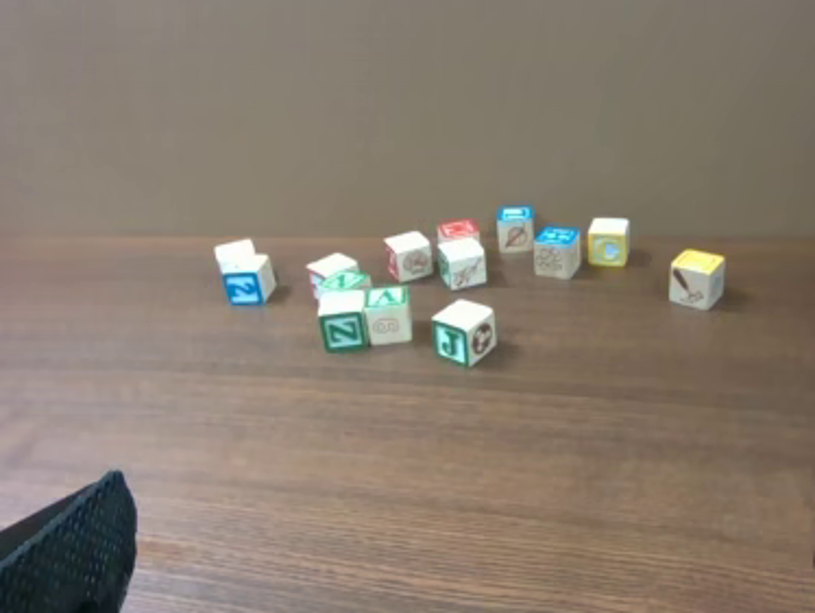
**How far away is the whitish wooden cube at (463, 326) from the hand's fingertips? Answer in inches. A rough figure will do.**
14 in.

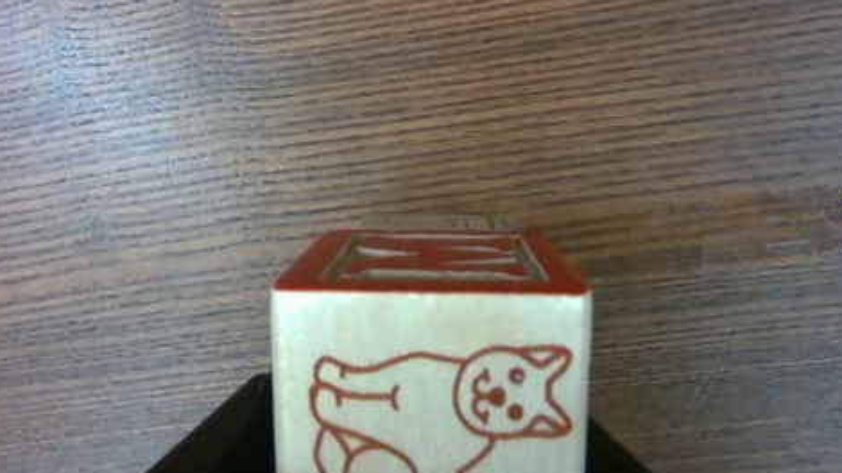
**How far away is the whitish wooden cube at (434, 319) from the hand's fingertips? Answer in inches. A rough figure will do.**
2 in.

